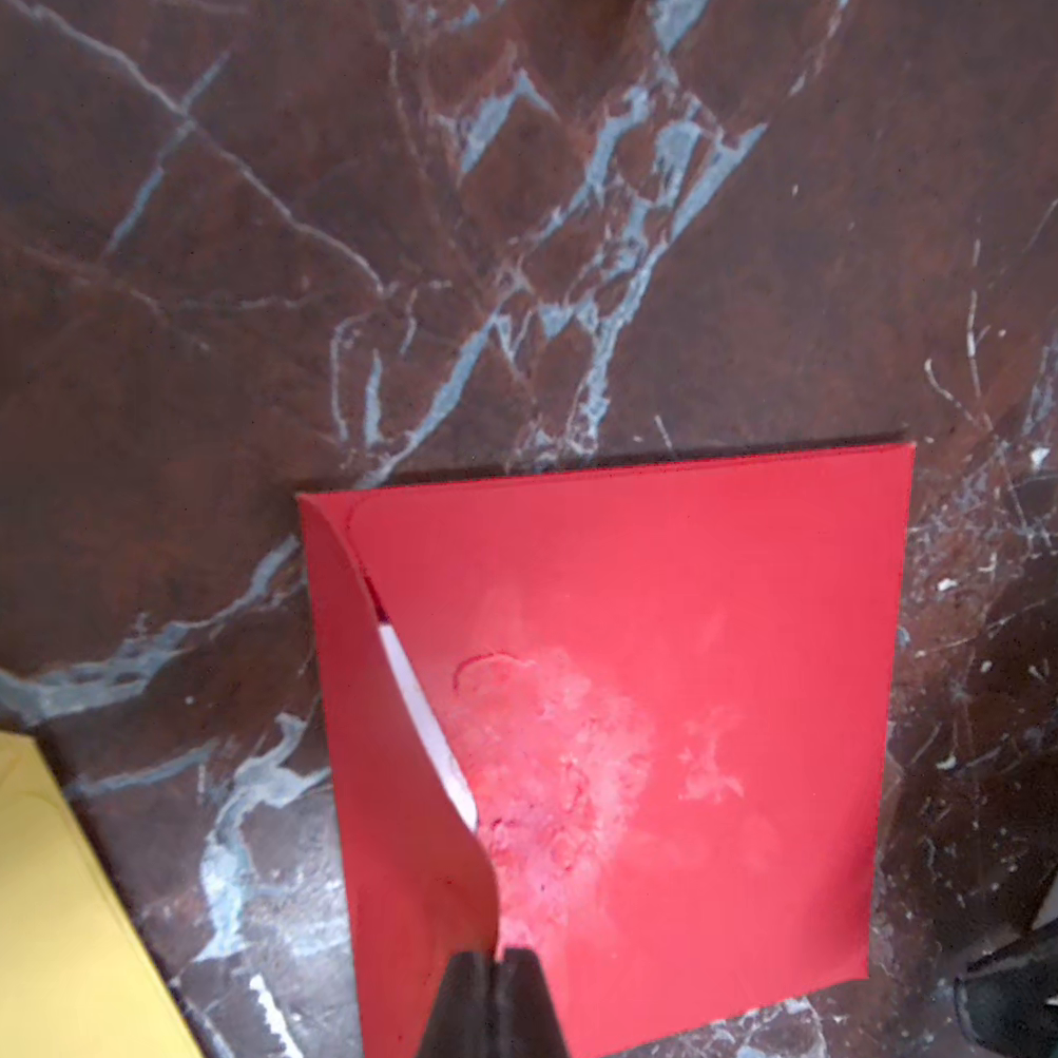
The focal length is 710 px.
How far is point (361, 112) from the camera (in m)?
0.10
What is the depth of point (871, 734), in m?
0.14
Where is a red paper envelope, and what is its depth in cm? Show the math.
Pixel: (649, 621)
Edge pixels: (606, 470), (655, 1039)
Size in the image = √((655 - 606)² + (1039 - 470)²) = 571 px
Real size ≈ 10.8 cm
Depth = focal length · real size / size in the image = 710 · 10.8 / 571 = 13.4 cm
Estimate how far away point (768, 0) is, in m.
0.11
